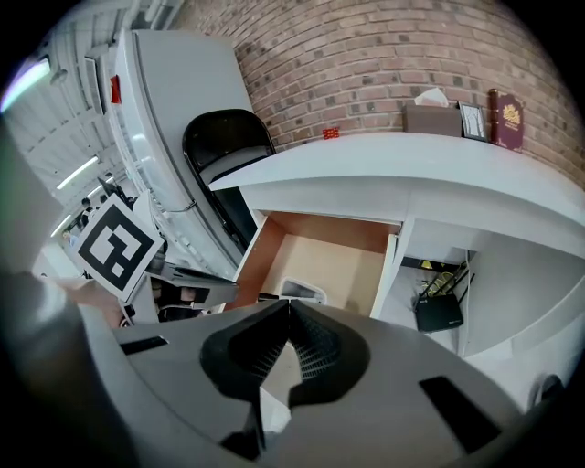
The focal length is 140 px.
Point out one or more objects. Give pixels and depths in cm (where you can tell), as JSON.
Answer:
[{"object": "small framed card", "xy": [473, 122]}, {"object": "tissue box", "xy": [430, 113]}, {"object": "black router", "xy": [440, 311]}, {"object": "dark red book", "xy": [505, 118]}, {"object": "black chair", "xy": [228, 147], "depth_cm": 47.5}, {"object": "brick wall", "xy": [385, 65]}]

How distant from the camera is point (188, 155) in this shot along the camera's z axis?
1.212ft

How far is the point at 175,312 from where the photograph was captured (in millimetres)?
122

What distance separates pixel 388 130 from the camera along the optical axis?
1.426ft

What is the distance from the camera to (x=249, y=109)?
569 millimetres

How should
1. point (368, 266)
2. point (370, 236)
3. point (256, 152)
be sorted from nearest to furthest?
1. point (370, 236)
2. point (368, 266)
3. point (256, 152)

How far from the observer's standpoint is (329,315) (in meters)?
0.077

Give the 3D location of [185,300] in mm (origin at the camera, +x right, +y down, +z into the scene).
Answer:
(-116, 75, 119)

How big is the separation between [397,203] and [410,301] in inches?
32.61

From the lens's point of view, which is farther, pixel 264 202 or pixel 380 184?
pixel 264 202

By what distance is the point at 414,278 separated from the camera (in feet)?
2.120

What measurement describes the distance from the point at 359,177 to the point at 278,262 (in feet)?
1.008

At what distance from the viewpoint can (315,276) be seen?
1.051 feet

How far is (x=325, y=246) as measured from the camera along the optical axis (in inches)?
13.48

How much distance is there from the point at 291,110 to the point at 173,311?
0.858m

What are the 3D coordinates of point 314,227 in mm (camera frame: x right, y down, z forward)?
(48, -9, 292)

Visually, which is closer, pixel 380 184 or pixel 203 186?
pixel 380 184

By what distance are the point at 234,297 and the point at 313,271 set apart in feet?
0.664
